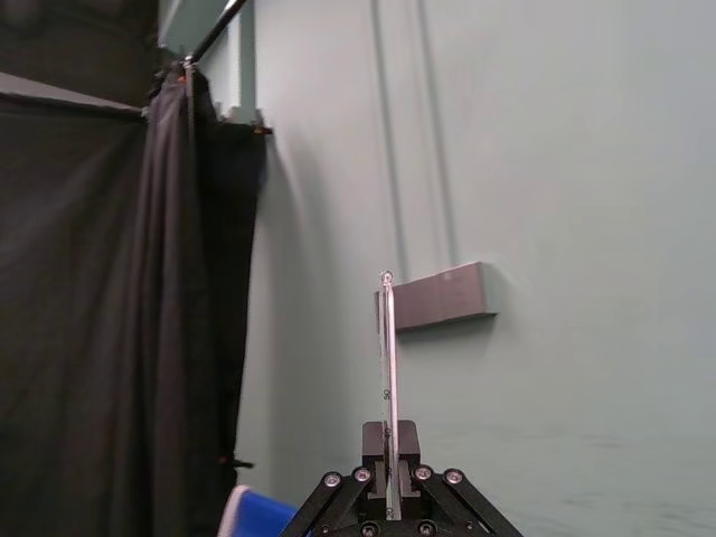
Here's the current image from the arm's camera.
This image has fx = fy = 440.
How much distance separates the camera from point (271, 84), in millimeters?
Somewhere near 1467 mm.
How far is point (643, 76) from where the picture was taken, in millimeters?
578 mm.
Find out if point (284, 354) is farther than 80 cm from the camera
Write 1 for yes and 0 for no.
1
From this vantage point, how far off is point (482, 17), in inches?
It's 31.1 in away.
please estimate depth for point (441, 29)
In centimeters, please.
About 86.8 cm.
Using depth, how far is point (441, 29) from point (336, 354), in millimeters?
approx 743 mm
